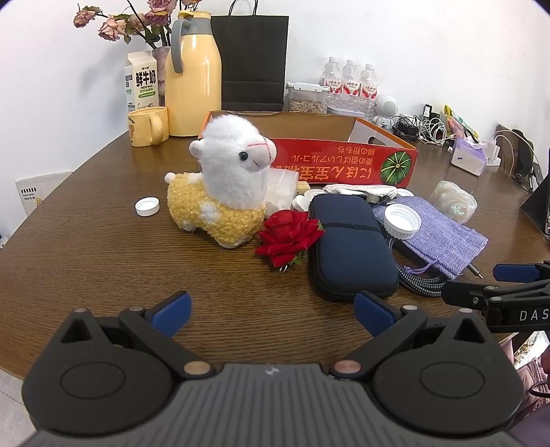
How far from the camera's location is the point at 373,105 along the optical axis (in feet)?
2.396

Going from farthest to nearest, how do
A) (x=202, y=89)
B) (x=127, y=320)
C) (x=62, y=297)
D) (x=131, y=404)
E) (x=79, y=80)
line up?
(x=79, y=80) → (x=202, y=89) → (x=62, y=297) → (x=127, y=320) → (x=131, y=404)

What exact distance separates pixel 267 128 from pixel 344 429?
0.536m

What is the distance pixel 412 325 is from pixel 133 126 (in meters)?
0.591

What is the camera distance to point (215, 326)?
0.175m

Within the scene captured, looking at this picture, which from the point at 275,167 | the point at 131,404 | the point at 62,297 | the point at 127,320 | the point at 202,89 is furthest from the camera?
the point at 202,89

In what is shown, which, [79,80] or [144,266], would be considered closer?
[144,266]

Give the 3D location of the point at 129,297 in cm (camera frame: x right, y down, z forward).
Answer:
(-12.1, 5.7, 18.5)

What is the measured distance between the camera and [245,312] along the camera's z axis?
0.187m

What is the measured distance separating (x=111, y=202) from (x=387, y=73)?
0.892 meters

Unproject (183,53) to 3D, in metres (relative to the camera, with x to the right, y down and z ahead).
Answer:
(-0.197, -0.381, 0.435)

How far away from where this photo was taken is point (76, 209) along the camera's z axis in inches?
11.19

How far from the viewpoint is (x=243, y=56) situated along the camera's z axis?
573 mm

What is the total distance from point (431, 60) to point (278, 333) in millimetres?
1038

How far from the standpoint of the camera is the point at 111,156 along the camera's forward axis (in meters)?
0.454

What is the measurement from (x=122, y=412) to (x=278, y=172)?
0.893ft

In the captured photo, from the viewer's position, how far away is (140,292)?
0.626 ft

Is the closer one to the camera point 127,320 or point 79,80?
point 127,320

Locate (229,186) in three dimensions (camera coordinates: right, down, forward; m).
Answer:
(-0.035, -0.034, 0.196)

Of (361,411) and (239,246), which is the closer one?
(361,411)

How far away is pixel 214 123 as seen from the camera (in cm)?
18.1

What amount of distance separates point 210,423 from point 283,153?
0.310 meters

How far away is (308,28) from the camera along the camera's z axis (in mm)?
614
